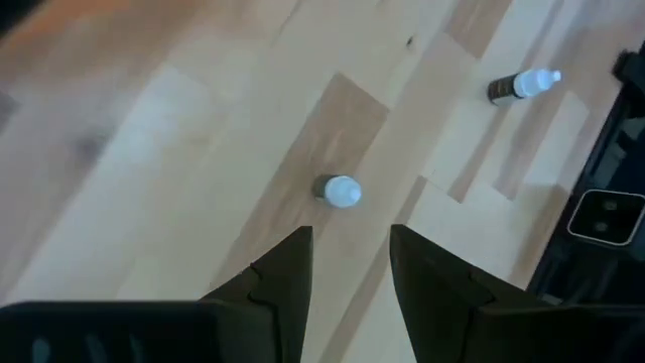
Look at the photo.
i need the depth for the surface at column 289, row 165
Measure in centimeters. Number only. 21.2
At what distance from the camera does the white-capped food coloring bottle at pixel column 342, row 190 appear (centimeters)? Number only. 18.3
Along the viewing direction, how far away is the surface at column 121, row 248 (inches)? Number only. 7.3
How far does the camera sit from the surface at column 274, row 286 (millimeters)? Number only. 65
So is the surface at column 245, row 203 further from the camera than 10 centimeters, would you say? yes
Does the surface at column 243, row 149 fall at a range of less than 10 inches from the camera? yes
